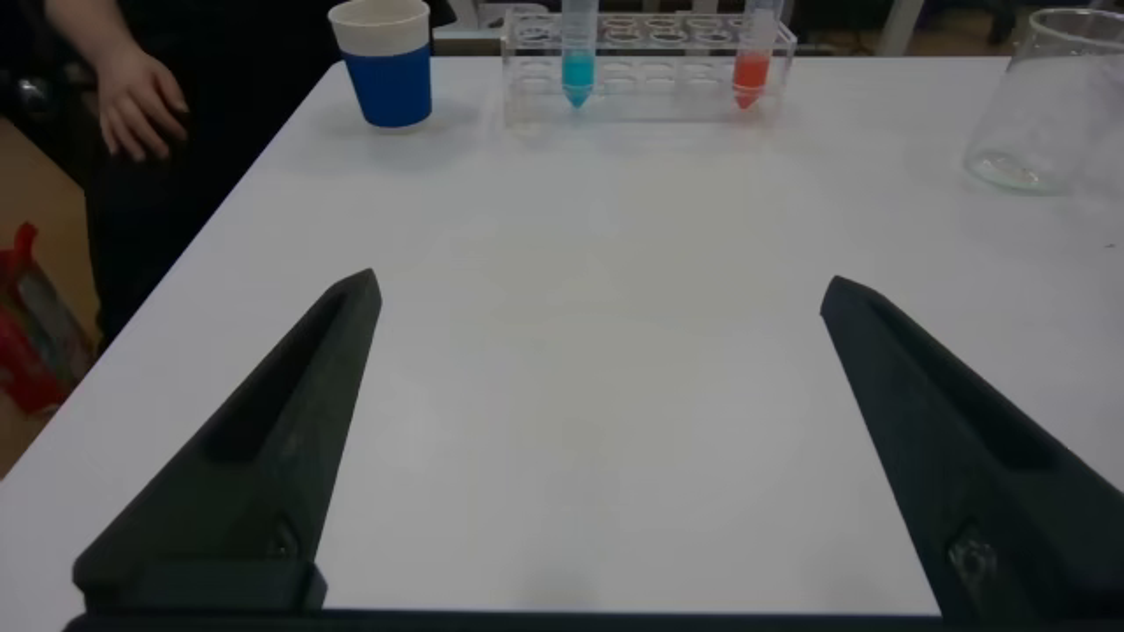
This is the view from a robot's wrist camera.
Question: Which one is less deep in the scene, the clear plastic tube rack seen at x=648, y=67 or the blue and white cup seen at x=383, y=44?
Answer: the blue and white cup

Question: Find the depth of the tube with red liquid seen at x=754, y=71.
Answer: ~0.473 m

